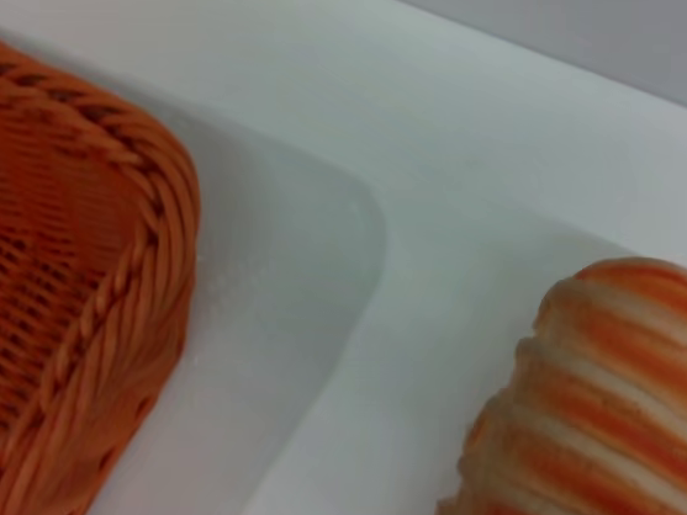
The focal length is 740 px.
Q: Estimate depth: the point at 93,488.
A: 23.7 cm
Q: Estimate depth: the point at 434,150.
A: 27.0 cm
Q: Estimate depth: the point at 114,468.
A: 25.1 cm
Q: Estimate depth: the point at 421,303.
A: 25.0 cm
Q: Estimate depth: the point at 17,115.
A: 21.3 cm
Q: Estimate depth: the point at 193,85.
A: 30.3 cm
